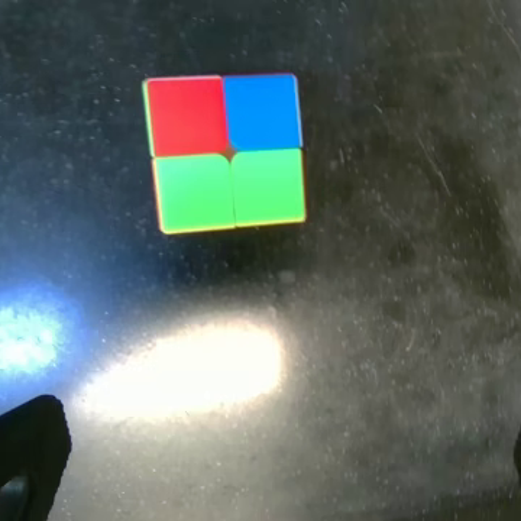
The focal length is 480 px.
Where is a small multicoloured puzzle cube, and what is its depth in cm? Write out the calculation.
Location: (223, 120)
Opposite edges: (219, 77), (233, 226)
Span in the image = sqrt((233 - 219)^2 + (226 - 77)^2) = 150 px
Physical span ≈ 4.9 cm
Depth = focal length * physical span / span in the image = 480 * 4.9 / 150 = 15.7 cm
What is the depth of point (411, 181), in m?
0.223
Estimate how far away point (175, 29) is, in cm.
19.6
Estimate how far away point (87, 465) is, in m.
0.205
